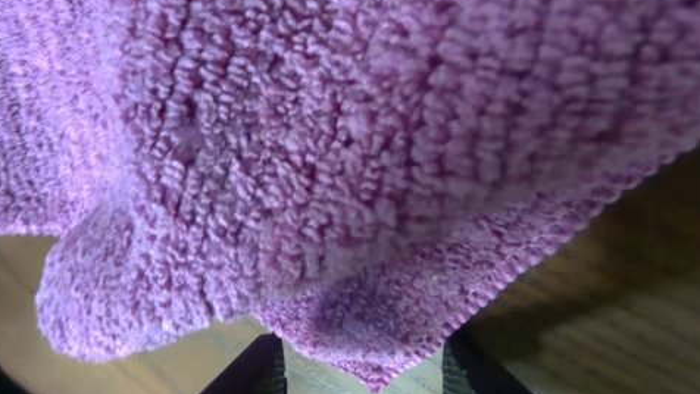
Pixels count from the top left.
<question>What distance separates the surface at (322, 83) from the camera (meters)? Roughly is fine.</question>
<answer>0.06</answer>
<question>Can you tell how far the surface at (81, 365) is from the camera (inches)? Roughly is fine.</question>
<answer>9</answer>
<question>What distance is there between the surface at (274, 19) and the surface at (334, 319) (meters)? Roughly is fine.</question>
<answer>0.06</answer>
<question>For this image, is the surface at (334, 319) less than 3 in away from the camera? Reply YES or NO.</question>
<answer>NO</answer>
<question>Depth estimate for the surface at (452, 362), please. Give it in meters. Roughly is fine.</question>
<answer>0.09</answer>
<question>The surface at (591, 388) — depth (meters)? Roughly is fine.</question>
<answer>0.08</answer>
